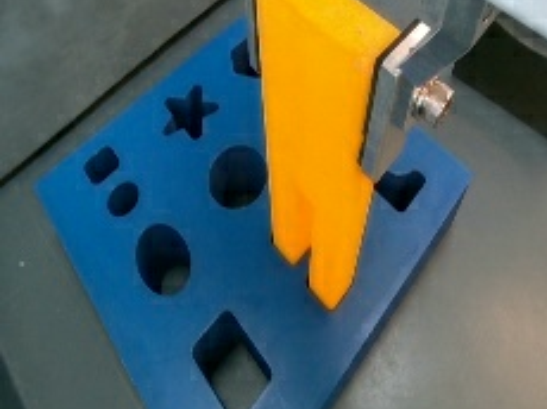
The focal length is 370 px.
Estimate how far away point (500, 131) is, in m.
0.34
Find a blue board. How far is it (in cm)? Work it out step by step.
Location: (174, 186)
Edge pixels: (74, 153), (367, 344)
Apparent size = sqrt((367 - 74)**2 + (344 - 153)**2) = 350 px
True size ~ 23.9 cm
Distance = focal length * true size / apparent size = 370 * 23.9 / 350 = 25.3 cm
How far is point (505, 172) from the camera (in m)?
0.32
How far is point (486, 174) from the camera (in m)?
0.32
